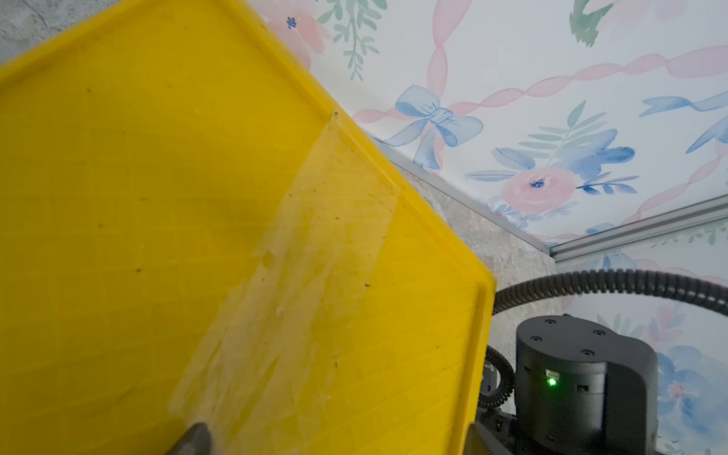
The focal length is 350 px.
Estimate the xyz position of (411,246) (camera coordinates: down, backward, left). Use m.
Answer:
(0.009, -0.169, -0.021)

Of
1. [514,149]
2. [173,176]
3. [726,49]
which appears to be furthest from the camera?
[514,149]

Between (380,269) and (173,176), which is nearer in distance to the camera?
(173,176)

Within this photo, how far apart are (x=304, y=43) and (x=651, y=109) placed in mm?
481

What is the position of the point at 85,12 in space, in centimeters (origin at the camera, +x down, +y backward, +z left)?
(-18.7, -31.5, 26.0)

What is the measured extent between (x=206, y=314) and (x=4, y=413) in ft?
0.159

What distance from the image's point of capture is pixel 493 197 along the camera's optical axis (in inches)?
27.88

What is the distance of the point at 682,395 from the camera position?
2.124 feet

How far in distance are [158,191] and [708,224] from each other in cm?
90.8

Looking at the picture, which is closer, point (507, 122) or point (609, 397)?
point (609, 397)

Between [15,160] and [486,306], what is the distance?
0.627 ft

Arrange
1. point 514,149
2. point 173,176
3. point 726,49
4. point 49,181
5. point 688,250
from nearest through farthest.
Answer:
point 49,181
point 173,176
point 726,49
point 514,149
point 688,250

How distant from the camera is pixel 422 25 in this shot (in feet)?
1.380

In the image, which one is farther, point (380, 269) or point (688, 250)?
point (688, 250)

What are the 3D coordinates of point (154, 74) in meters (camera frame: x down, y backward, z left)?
(-0.049, -0.116, 0.072)

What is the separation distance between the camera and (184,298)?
0.104m

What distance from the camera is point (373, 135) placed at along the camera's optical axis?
567mm

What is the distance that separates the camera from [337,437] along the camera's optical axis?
0.122m

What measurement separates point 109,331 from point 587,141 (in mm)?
655

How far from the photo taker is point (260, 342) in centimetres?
11.5

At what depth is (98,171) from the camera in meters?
0.098

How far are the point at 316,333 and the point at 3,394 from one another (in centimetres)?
8.5

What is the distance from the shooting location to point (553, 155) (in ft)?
1.976
